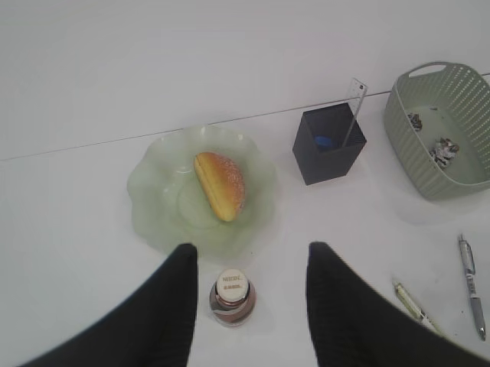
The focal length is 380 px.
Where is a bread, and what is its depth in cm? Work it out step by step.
Location: (220, 176)
Edges: (208, 152), (237, 215)
Span in the image = √((237 - 208)² + (215 - 152)²) = 69 px
Actual span ≈ 10.5 cm
Depth = focal length × actual span / span in the image = 380 × 10.5 / 69 = 57.8 cm
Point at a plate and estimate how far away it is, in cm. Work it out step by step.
Location: (172, 212)
Edges: (127, 184), (273, 196)
Span in the image = √((273 - 127)² + (196 - 184)²) = 146 px
Actual span ≈ 21.3 cm
Depth = focal length × actual span / span in the image = 380 × 21.3 / 146 = 55.4 cm
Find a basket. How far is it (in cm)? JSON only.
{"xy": [449, 97], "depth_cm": 66.3}
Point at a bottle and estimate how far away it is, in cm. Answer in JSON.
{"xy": [232, 294], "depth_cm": 37.6}
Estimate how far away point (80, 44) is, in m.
0.737
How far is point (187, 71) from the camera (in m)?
0.713
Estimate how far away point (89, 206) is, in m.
0.587
